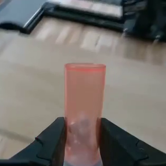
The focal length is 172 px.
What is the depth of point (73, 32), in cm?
59.9
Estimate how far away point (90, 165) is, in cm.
9.9
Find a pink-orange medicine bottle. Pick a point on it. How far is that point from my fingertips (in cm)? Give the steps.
Where the fingertips would meet: at (84, 126), depth: about 11.0 cm
Pink-orange medicine bottle: at (84, 90), depth: about 9.2 cm
Ahead = object depth - fingertip depth = 9.2 - 11.0 = -1.8 cm
Right of the fingertips: about -0.2 cm
Down from the fingertips: about -2.2 cm
Total distance = sqrt(ahead^2 + right^2 + down^2) = sqrt((-1.8)^2 + (-0.2)^2 + (-2.2)^2) = 2.8 cm
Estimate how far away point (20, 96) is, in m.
0.255
